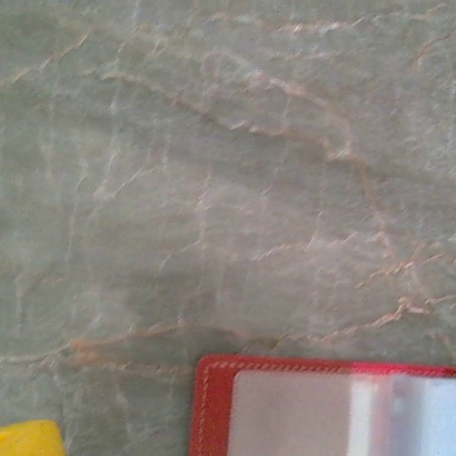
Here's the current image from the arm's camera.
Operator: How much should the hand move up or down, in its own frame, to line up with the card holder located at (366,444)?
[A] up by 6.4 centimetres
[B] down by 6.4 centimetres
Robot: [B] down by 6.4 centimetres
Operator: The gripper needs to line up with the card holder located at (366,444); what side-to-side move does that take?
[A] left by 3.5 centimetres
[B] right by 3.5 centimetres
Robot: [B] right by 3.5 centimetres
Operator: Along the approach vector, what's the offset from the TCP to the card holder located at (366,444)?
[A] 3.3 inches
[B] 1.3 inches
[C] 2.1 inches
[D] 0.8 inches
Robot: [C] 2.1 inches
